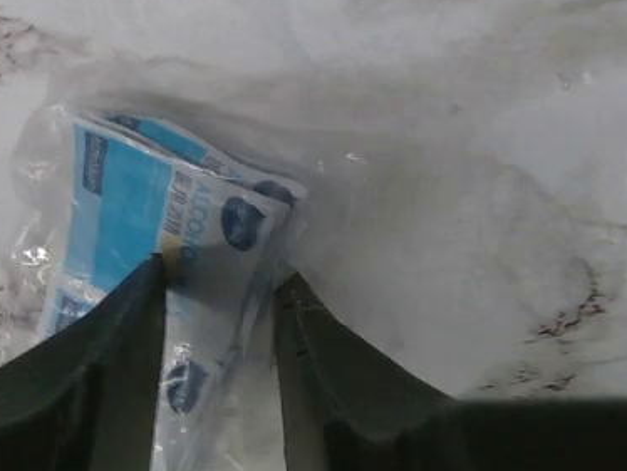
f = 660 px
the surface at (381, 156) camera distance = 5 inches.
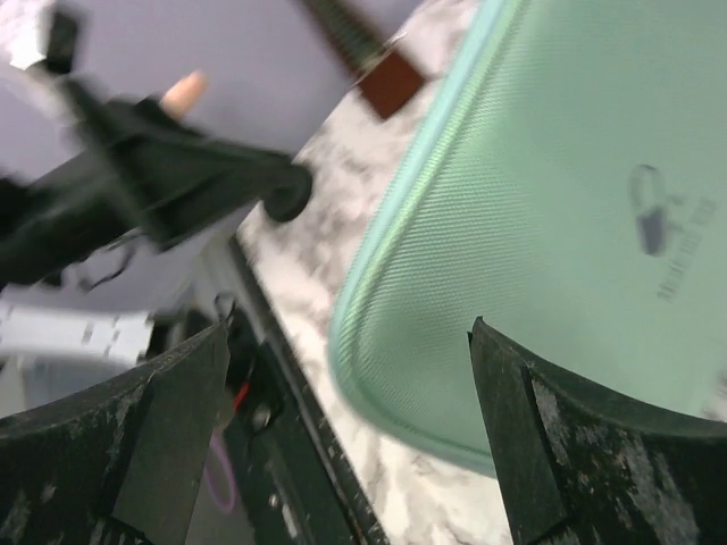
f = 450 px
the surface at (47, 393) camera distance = 26 inches.
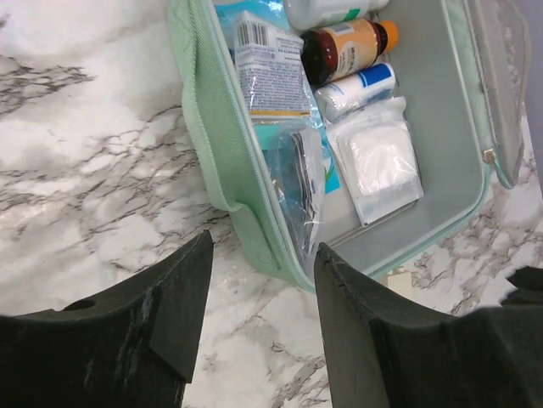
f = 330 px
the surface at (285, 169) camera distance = 9 inches.
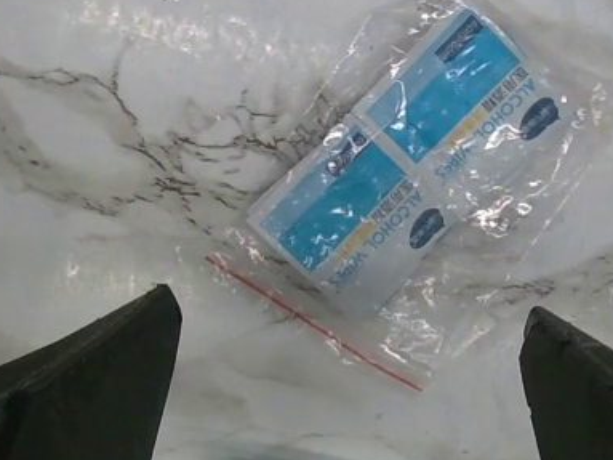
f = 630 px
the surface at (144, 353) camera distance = 6 inches.
